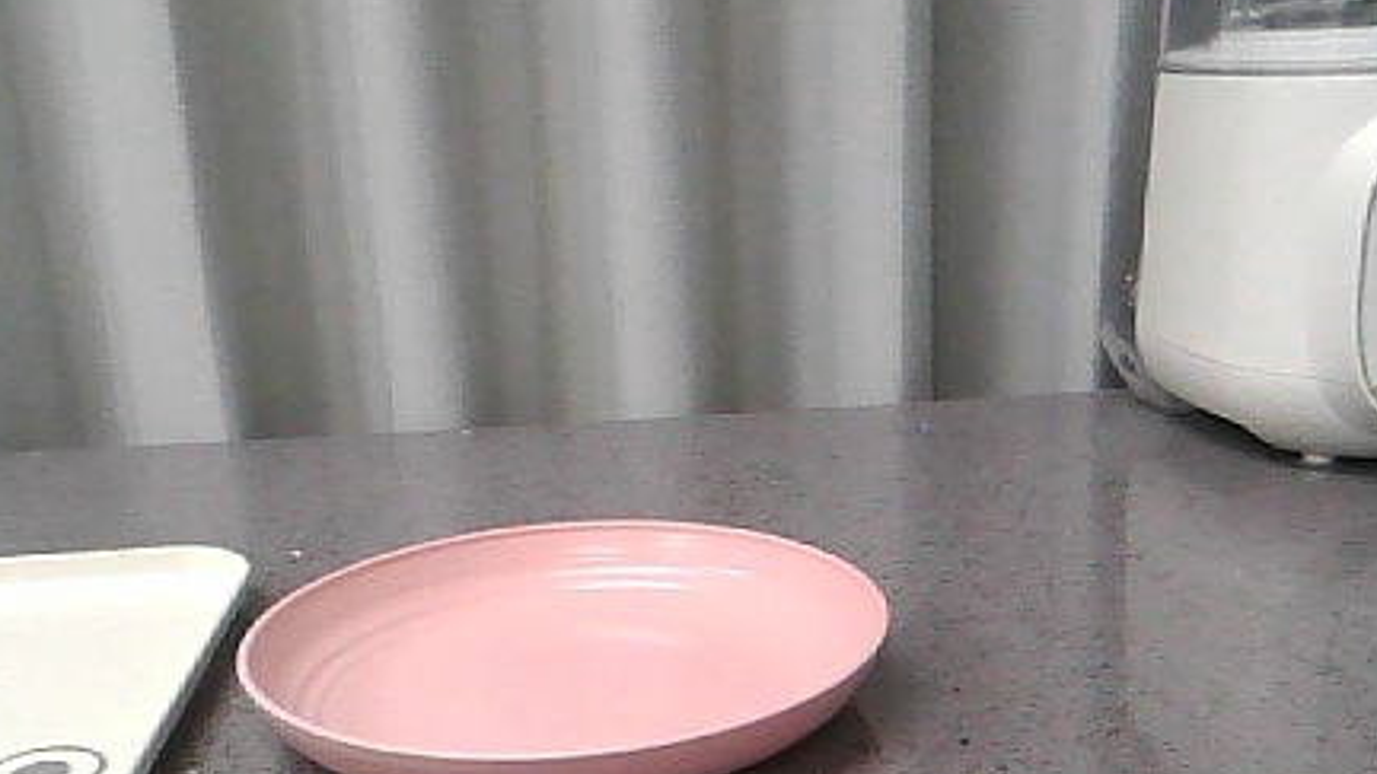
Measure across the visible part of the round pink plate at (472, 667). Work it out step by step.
Real size ≈ 18.2 cm
Edge pixels: (240, 677), (874, 651)
Size in pixels = sqrt((874 - 240)^2 + (677 - 651)^2) = 635 px
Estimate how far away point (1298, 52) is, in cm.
64.3
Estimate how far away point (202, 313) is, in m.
0.818
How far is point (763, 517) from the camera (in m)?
0.664
